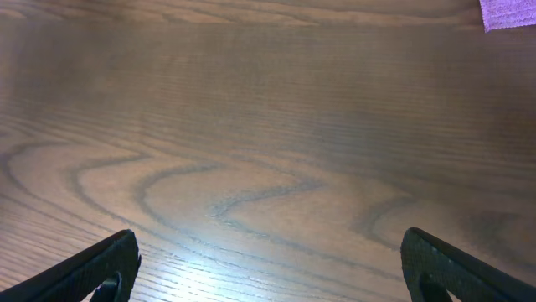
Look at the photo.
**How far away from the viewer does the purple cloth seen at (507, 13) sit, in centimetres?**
25.6 cm.

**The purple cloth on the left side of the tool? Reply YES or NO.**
NO.

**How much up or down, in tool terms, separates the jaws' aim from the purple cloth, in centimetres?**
8.2 cm up.

